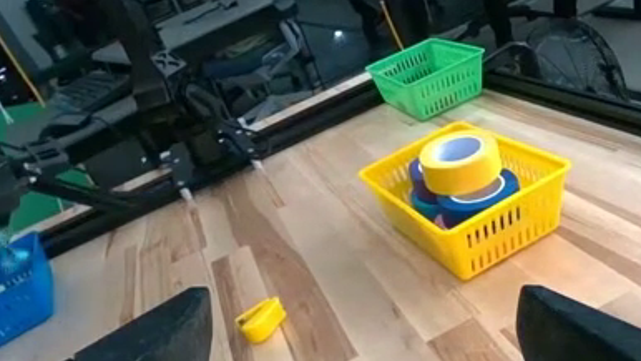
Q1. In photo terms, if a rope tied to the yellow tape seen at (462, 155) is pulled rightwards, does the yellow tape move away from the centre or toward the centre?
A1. Away from the centre

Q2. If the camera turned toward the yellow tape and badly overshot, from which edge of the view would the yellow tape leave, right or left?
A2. Left

